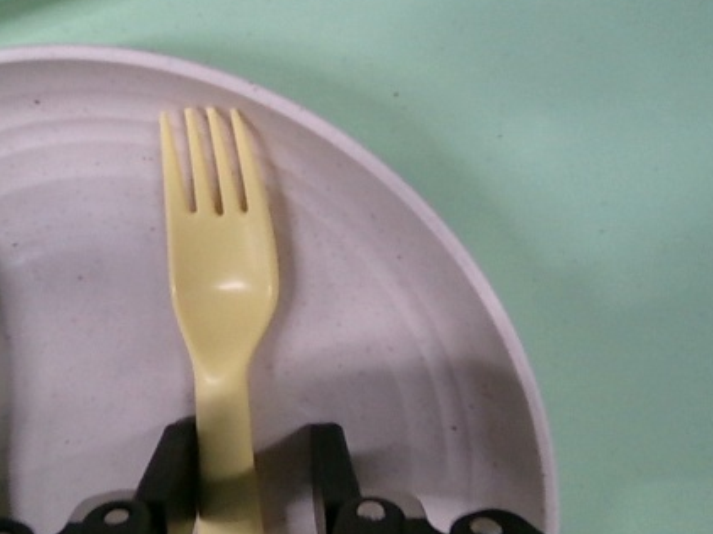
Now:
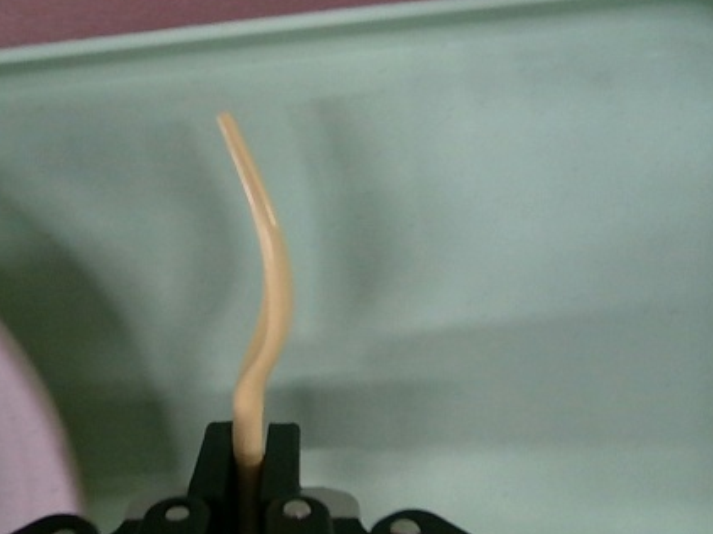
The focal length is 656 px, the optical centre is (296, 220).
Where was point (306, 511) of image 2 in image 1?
on the gripper
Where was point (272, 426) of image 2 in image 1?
on the gripper
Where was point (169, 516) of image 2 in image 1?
on the gripper
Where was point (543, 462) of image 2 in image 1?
out of view
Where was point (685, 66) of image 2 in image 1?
out of view
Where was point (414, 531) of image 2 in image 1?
on the gripper
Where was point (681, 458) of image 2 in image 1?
out of view
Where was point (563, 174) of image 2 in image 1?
out of view
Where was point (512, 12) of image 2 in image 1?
out of view
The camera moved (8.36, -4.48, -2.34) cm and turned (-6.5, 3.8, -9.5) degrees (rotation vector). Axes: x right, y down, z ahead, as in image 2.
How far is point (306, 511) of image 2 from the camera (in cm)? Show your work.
Same point in image 1: it moves with the camera, so can't triangulate
Depth ~ 11.6 cm
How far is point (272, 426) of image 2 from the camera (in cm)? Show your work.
Same point in image 1: it moves with the camera, so can't triangulate
Depth ~ 15.7 cm
